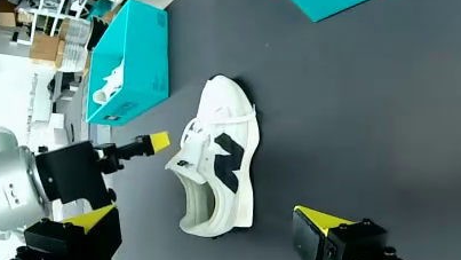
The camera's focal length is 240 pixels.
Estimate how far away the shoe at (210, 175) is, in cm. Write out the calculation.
Physical span ≈ 28.8 cm
Edge pixels: (205, 237), (219, 74)
Span in the image = √((219 − 205)² + (237 − 74)²) = 164 px
Depth = focal length × physical span ÷ span in the image = 240 × 28.8 ÷ 164 = 42.1 cm
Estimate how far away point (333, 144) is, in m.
0.313
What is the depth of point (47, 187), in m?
0.229
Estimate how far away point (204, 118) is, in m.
0.408
